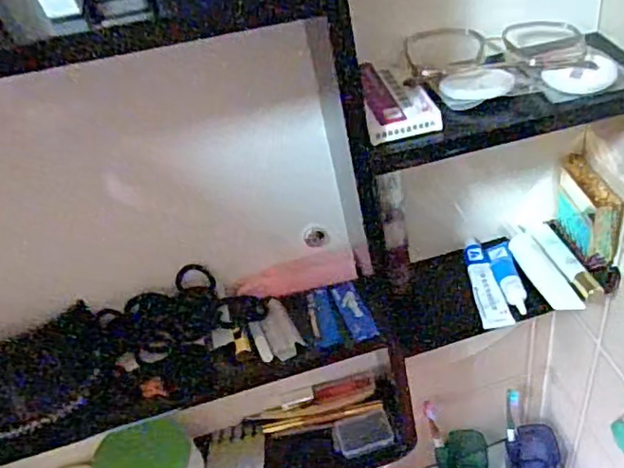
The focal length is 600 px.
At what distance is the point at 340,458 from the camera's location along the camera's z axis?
0.630m

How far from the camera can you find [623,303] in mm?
555

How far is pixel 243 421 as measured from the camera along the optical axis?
700mm

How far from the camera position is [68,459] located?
711mm

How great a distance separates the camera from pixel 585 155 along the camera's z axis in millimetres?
573

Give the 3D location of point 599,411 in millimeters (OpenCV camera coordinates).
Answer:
(365, 224, 678)

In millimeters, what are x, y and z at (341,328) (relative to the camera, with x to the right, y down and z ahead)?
(29, 85, 522)

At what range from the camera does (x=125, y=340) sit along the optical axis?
1.783ft

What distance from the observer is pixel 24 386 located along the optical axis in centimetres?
54.8

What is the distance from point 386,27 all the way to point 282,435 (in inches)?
17.11

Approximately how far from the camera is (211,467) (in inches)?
25.85

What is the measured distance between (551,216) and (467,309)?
0.501ft

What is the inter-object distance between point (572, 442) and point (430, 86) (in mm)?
607

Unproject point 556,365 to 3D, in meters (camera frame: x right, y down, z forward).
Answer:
(0.345, 0.185, 0.778)

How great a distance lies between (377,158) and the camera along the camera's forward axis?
0.424 metres

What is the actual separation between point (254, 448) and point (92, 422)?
0.194 m
